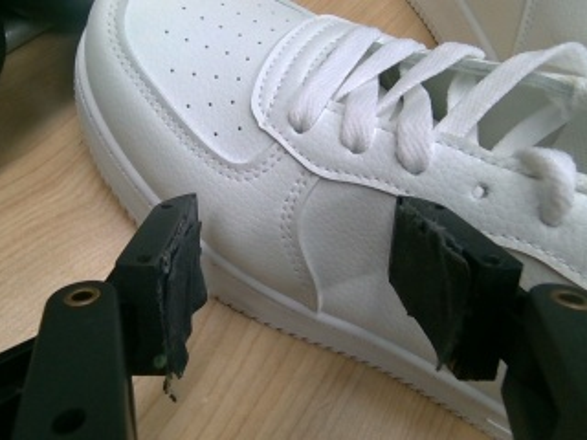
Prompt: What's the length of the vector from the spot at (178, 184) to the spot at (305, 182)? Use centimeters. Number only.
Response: 4.0

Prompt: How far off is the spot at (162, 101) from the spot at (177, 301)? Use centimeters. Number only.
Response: 6.9

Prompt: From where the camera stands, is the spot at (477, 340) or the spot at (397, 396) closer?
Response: spot at (477, 340)

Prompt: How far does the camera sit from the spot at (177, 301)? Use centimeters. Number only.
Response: 7.9

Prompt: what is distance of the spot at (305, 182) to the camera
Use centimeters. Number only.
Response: 11.4

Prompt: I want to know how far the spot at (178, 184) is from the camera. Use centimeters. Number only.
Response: 12.2

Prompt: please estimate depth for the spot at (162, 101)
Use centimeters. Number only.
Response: 11.9

